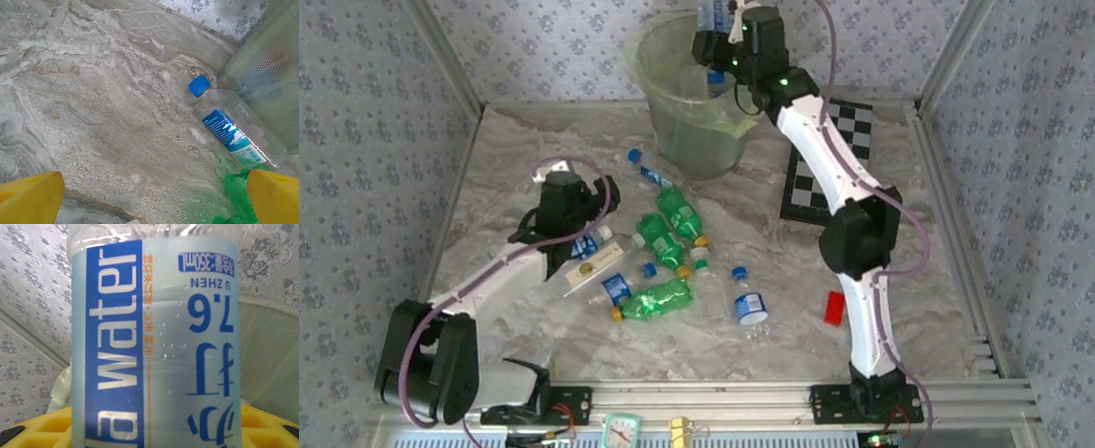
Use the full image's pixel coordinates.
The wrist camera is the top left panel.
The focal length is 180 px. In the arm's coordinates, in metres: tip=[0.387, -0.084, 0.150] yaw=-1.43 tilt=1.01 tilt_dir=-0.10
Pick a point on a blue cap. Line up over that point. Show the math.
Blue cap: at (199, 86)
Where the gripper would land: (111, 199)
Error right in the picture ≈ 0.103 m
Error up in the picture ≈ 0.151 m
Picture right, in the arm's axes = (cos(yaw), sin(yaw)) = (cos(-1.43), sin(-1.43)) = (0.140, -0.990)
Picture up, in the arm's axes = (-sin(yaw), cos(yaw)) = (0.990, 0.140)
Move = error right × picture right + error up × picture up = 0.103 × (0.140, -0.990) + 0.151 × (0.990, 0.140) = (0.164, -0.081) m
Target = tip + move = (0.387, -0.084) + (0.164, -0.081) = (0.551, -0.165) m
Distance to move = √(0.164² + (-0.081)²) = 0.183 m
Lined up already (within 0.02 m)? 0.183 ≥ 0.02, so no
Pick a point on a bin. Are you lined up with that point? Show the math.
Bin: at (266, 70)
Where the gripper would land: (111, 199)
Error right in the picture ≈ 0.170 m
Error up in the picture ≈ 0.153 m
Picture right, in the arm's axes = (cos(yaw), sin(yaw)) = (cos(-1.43), sin(-1.43)) = (0.140, -0.990)
Picture up, in the arm's axes = (-sin(yaw), cos(yaw)) = (0.990, 0.140)
Move = error right × picture right + error up × picture up = 0.170 × (0.140, -0.990) + 0.153 × (0.990, 0.140) = (0.175, -0.147) m
Target = tip + move = (0.387, -0.084) + (0.175, -0.147) = (0.562, -0.231) m
Distance to move = √(0.175² + (-0.147)²) = 0.229 m
Lined up (within 0.02 m)? 0.229 ≥ 0.02, so no
